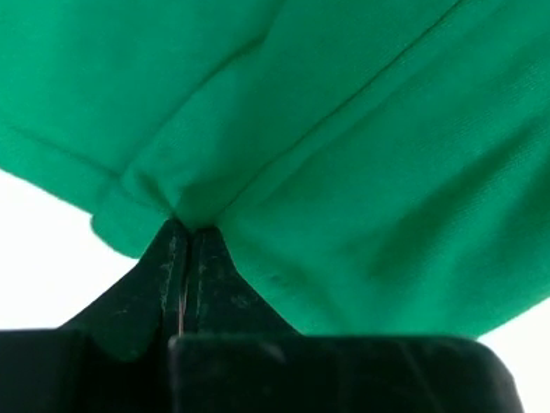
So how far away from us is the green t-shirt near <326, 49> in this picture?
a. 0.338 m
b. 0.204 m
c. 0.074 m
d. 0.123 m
d
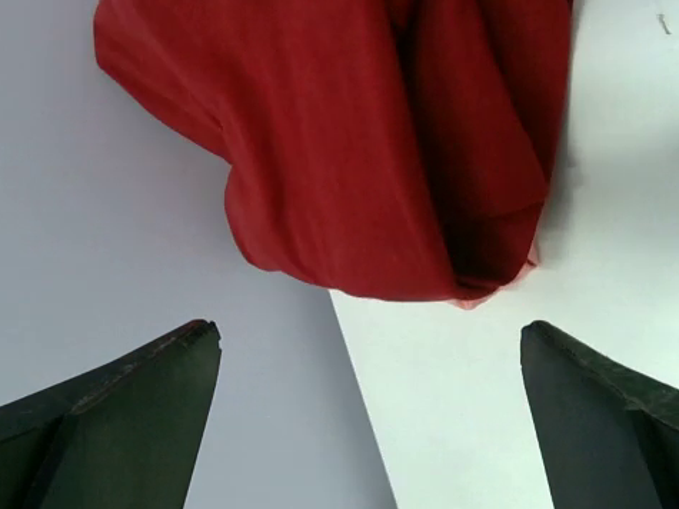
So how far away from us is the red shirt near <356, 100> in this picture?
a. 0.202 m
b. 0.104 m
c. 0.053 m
a
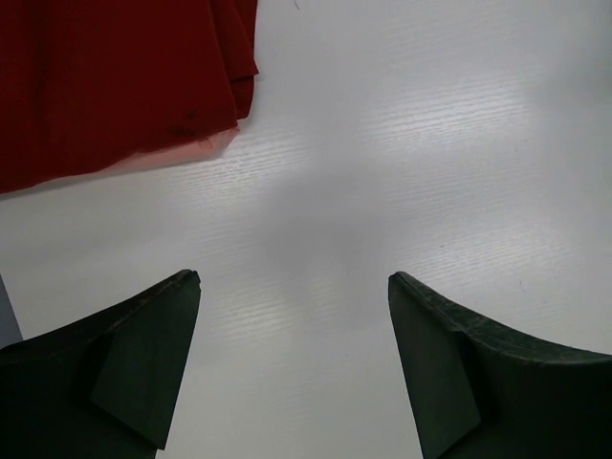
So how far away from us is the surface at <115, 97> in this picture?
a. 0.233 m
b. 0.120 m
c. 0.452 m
a
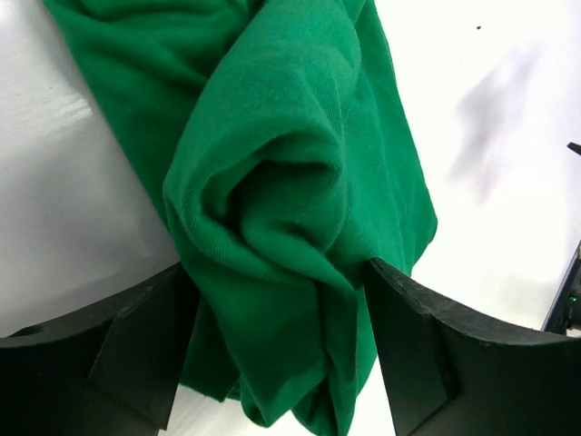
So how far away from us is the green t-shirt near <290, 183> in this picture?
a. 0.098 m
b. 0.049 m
a
